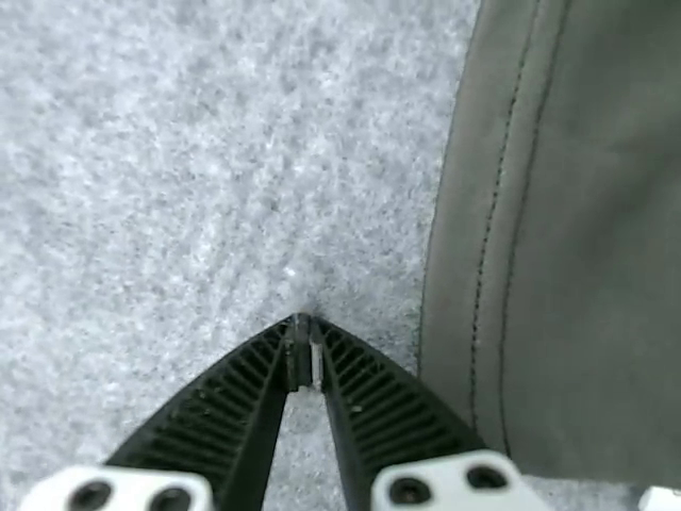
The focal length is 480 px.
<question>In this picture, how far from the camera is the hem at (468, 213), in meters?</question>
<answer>about 0.111 meters</answer>
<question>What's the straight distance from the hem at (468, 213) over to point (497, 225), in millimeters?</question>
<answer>about 7 millimeters</answer>
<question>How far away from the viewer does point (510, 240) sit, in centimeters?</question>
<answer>about 11.1 centimeters</answer>
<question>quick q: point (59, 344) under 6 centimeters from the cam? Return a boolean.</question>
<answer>false</answer>
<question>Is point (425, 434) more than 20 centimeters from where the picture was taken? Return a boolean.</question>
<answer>false</answer>
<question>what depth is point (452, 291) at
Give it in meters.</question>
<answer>about 0.113 meters</answer>
